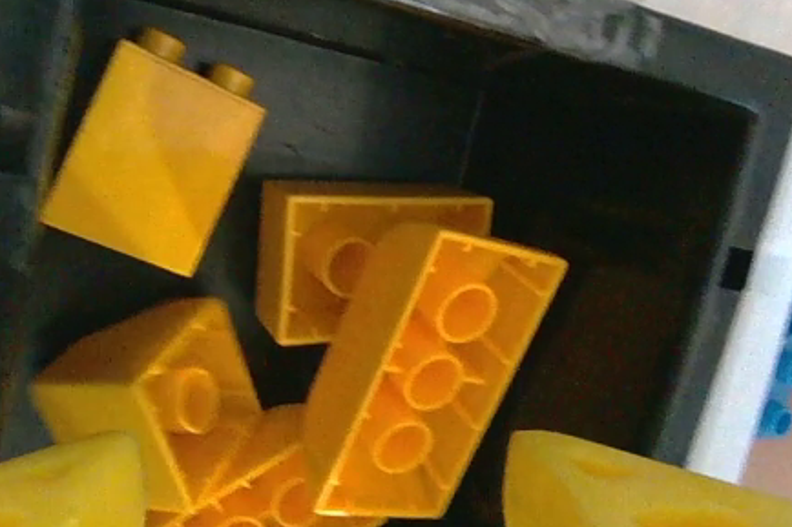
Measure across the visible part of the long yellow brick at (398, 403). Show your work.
Real span ≈ 5.9 cm
Edges: (342, 515), (481, 238)
Span in the image = sqrt((481 - 342)^2 + (515 - 238)^2) = 310 px
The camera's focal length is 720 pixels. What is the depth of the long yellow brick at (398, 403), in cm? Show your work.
Distance from the camera = focal length * real span / span in the image = 720 * 5.9 / 310 = 13.7 cm
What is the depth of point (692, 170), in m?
0.123
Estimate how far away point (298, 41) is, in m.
0.160
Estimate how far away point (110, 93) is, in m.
0.131
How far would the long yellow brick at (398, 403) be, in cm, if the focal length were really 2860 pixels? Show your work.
Distance from the camera = focal length * real span / span in the image = 2860 * 5.9 / 310 = 54.4 cm
